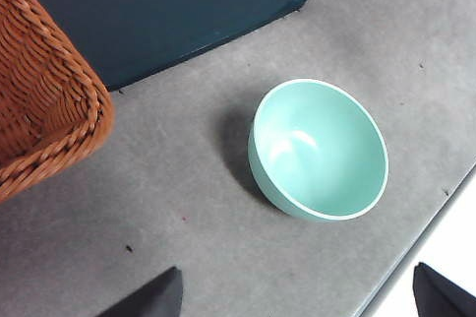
- Going 0.08 m along the direction the fingers point: short of the basket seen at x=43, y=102 still?
[A] No
[B] Yes
- [B]
- Given the gripper's current pointing direction, how far ahead of the fingertips is the bowl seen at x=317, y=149?
[A] 0.578 m
[B] 0.284 m
- [B]
- Give the two-axis move, ignoring depth, that centers the gripper on the basket.
[A] 0.165 m to the right / 0.010 m up
[B] 0.165 m to the left / 0.010 m up
- [B]
- Operator check: the bowl left or right of TCP?
[A] right
[B] left
- [A]
